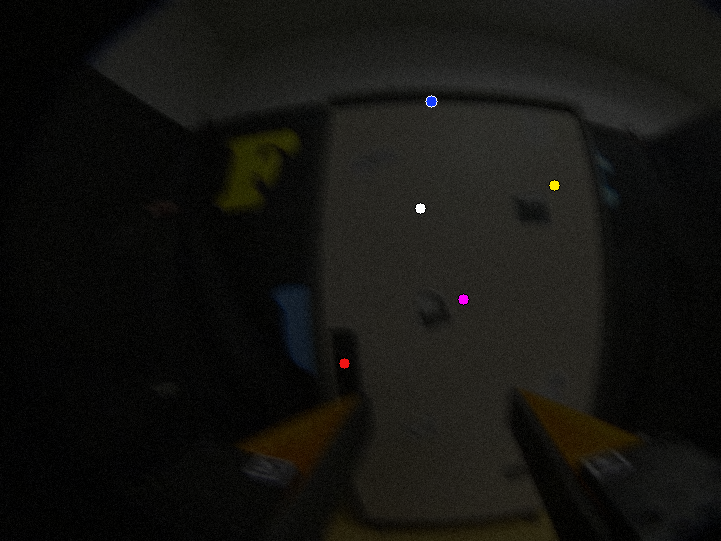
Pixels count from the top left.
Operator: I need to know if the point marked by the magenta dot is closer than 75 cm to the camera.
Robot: yes
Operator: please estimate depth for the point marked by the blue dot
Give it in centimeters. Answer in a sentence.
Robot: The camera depth at the point marked by the blue dot is 33.0 cm.
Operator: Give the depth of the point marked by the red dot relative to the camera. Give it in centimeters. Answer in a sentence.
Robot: The photo places the point marked by the red dot at a depth of 34.0 cm.
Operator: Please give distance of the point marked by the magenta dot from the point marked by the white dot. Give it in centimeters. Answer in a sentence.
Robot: The straight-line distance between the point marked by the magenta dot and the point marked by the white dot is 12.7 cm.
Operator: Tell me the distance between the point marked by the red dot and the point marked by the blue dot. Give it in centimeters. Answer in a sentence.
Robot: The straight-line distance between the point marked by the red dot and the point marked by the blue dot is 39.9 cm.
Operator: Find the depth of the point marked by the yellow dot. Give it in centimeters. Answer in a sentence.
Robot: The point marked by the yellow dot has a depth from the camera of 28.1 cm.
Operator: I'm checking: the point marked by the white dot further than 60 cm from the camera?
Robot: no
